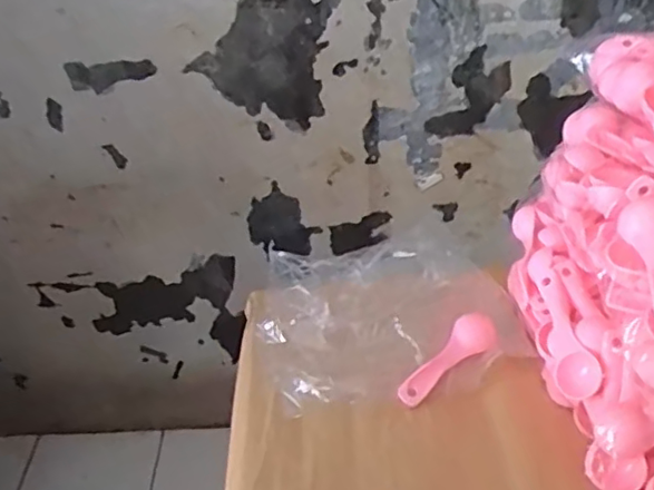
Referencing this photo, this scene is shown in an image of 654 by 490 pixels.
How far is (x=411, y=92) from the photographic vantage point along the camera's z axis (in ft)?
3.565

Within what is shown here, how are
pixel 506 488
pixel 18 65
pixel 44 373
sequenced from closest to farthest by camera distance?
pixel 506 488
pixel 18 65
pixel 44 373

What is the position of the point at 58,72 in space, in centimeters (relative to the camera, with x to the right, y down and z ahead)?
(-45.9, -29.4, 112.6)

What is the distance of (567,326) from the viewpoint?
52.4cm

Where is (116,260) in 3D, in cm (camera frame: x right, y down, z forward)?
(-43.1, 3.1, 134.7)

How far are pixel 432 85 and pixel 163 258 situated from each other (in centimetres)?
63.4

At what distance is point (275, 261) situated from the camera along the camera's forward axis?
2.255 feet

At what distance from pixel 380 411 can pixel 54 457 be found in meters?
1.375

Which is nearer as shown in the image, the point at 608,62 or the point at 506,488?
the point at 506,488

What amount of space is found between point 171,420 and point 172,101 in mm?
870

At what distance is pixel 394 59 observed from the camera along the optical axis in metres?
1.058

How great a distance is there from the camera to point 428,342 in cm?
56.1

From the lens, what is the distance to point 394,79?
3.536 feet

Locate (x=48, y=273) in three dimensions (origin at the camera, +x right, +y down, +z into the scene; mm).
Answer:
(-586, 60, 1384)

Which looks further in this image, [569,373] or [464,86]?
[464,86]

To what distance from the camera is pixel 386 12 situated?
1011 mm

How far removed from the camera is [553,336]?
0.529 metres

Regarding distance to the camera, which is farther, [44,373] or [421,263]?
[44,373]

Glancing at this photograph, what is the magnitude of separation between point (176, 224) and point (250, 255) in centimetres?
15.5

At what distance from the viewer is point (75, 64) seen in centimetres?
111.2

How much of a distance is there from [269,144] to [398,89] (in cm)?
24.7

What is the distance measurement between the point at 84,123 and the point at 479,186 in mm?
719

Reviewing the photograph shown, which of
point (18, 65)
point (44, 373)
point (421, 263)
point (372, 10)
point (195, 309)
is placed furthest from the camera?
point (44, 373)
